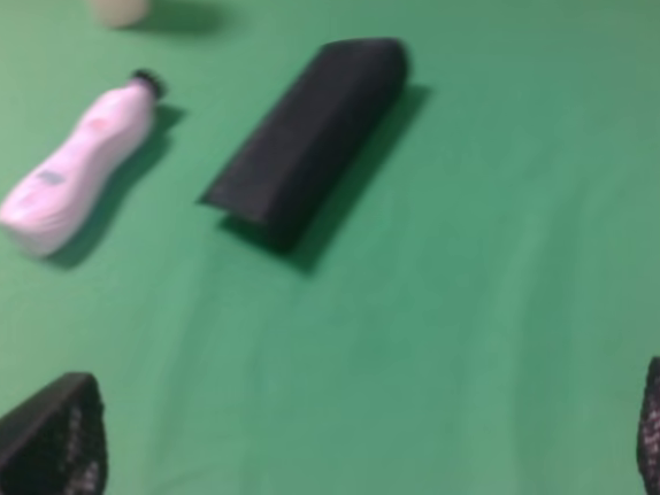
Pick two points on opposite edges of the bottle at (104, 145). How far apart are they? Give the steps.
Actual span ≈ 14.8 cm
Endpoints: (16, 240), (161, 85)
Span in the image = √((161 - 16)² + (240 - 85)²) = 212 px
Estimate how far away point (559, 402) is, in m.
0.37
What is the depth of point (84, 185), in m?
0.44
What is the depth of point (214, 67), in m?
0.55
